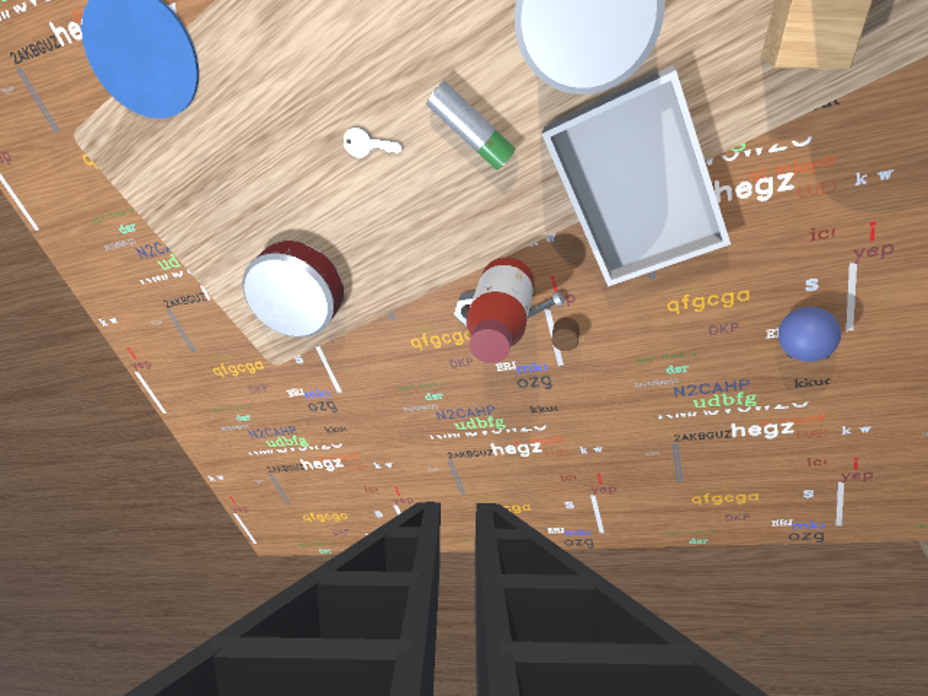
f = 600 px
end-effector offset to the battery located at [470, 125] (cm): right 1, up 9, forward 37
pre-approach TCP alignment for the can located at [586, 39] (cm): right 6, up 12
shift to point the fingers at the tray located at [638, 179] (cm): right 13, up 5
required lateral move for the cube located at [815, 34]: right
